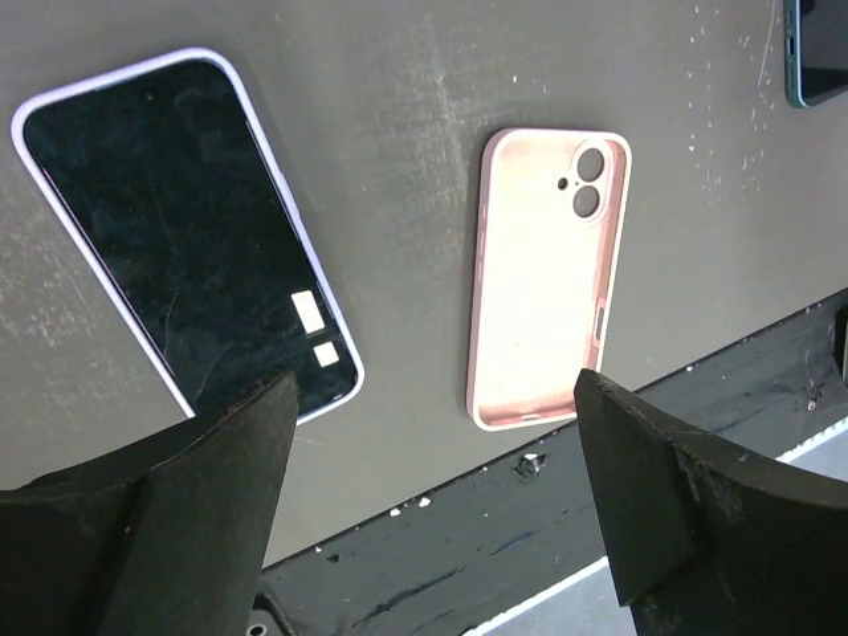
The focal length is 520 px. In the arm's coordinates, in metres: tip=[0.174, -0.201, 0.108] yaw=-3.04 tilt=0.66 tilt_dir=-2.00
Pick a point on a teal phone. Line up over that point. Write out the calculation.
Teal phone: pixel (816, 23)
Where the gripper would land: (358, 300)
Error right in the image ≈ 0.245 m
Error up in the image ≈ 0.126 m
Image right, in the arm's axes = (cos(yaw), sin(yaw)) = (cos(-3.04), sin(-3.04)) = (-0.995, -0.101)
Image up, in the arm's axes = (-sin(yaw), cos(yaw)) = (0.101, -0.995)
Move = error right × image right + error up × image up = 0.245 × (-0.995, -0.101) + 0.126 × (0.101, -0.995) = (-0.231, -0.150) m
Target = tip + move = (0.174, -0.201) + (-0.231, -0.150) = (-0.057, -0.351) m
Length of the move = √((-0.231)² + (-0.150)²) = 0.275 m
Lined up to begin with (within 0.02 m)? 0.275 ≥ 0.02, so no
